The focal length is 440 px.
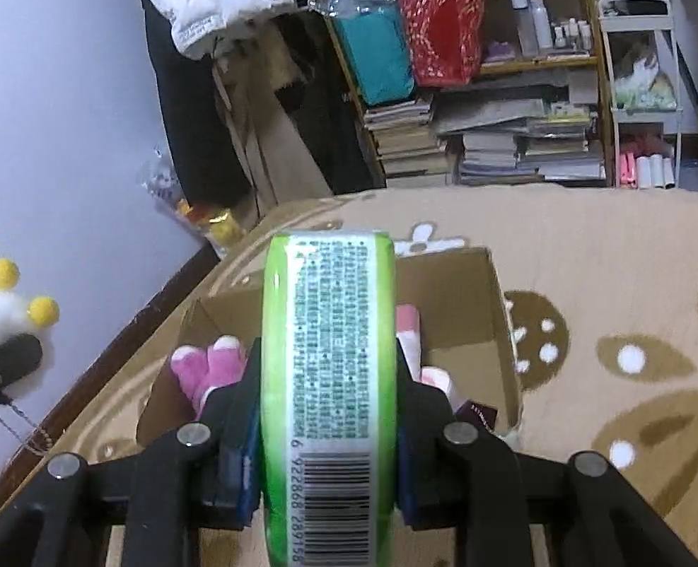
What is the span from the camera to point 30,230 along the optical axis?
3.093 ft

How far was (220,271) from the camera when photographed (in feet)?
2.124

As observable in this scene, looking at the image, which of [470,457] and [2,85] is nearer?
[470,457]

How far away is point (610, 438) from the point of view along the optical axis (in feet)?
0.868

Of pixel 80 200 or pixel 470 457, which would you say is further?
pixel 80 200

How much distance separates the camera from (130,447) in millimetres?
408

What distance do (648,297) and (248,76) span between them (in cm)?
107.6

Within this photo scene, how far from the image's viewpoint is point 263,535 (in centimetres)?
29.7

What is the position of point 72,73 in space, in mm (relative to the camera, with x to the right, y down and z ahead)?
(-786, -582, 952)

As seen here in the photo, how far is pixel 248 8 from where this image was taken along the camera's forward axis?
743mm

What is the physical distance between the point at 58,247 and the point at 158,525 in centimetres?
124.9

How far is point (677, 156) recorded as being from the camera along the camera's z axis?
0.847m

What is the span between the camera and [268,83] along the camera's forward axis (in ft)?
3.598

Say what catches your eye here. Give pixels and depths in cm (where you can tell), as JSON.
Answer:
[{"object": "green tissue pack", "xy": [327, 392], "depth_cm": 8.7}, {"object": "box", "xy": [490, 314]}]

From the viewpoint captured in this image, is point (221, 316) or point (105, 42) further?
point (105, 42)

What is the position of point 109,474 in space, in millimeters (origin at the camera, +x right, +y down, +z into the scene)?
(-47, 40, 72)

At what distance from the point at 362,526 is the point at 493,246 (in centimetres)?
42.5

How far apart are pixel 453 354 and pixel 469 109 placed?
92.7cm
